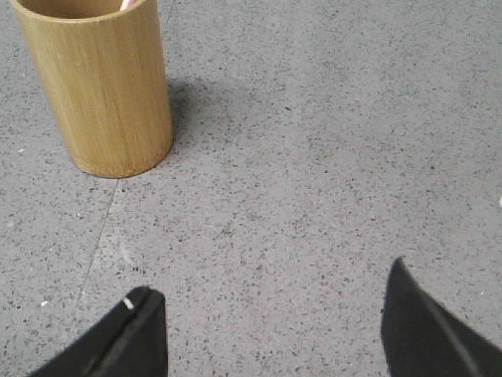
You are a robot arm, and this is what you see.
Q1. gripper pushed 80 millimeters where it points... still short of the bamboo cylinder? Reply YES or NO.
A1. YES.

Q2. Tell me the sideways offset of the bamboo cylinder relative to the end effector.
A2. 98 millimeters left.

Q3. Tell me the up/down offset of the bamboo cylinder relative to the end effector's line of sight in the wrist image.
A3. 43 millimeters up.

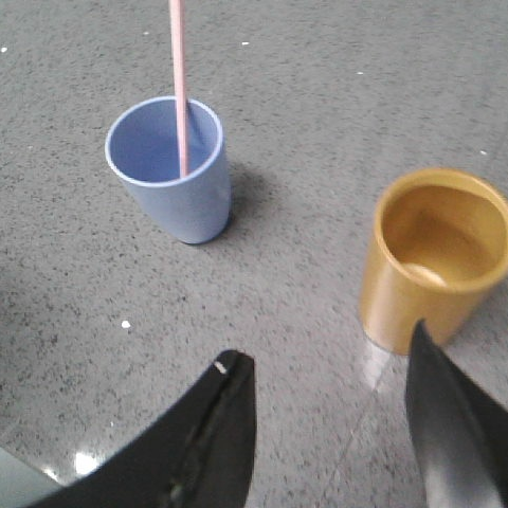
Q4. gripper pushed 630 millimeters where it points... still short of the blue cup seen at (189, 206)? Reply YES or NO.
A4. NO.

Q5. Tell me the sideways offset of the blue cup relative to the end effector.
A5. 95 millimeters left.

